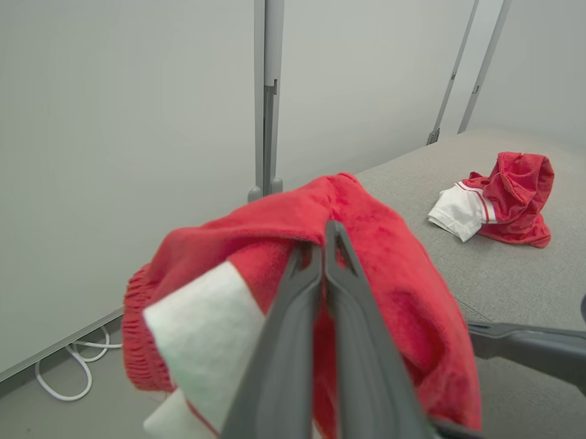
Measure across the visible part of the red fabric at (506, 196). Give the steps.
Actual size ≈ 14.2 cm
Opposite edges: (504, 241), (509, 152)
Size in the image = √((509 - 504)² + (241 - 152)²) = 89 px
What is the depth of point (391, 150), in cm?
131.6
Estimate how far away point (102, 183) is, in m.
0.492
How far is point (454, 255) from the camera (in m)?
0.450
